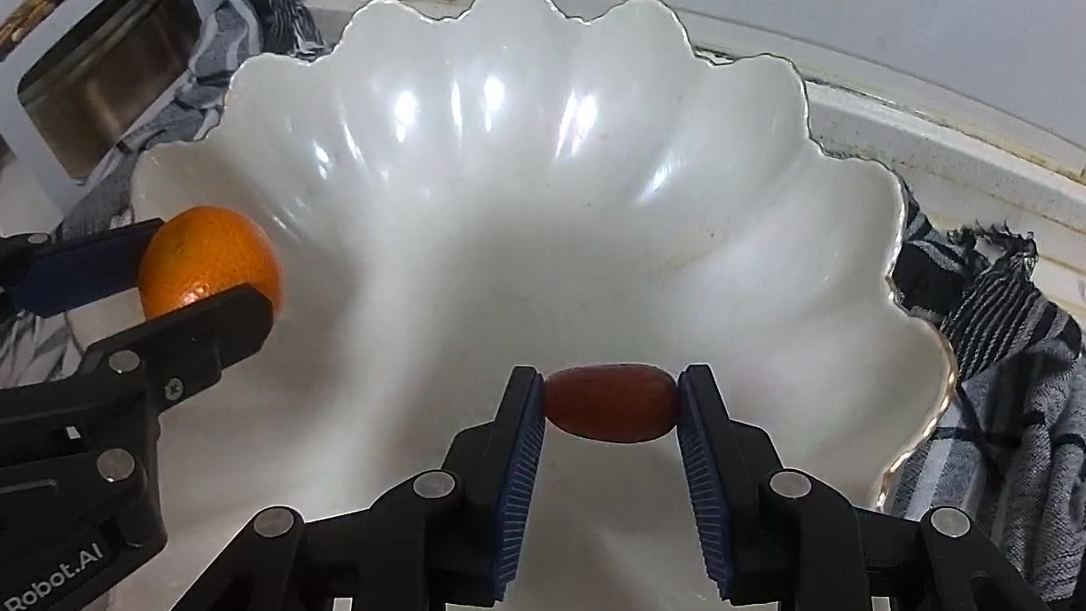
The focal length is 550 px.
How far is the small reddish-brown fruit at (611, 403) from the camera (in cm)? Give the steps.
Real size ~ 1.7 cm
Endpoints: (611, 364), (611, 442)
Size in pixels = 442 - 364 = 78 px
Depth = focal length * real size / size in pixels = 550 * 1.7 / 78 = 12.0 cm
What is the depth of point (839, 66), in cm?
22.3
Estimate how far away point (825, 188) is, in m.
0.18
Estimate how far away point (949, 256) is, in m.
0.20
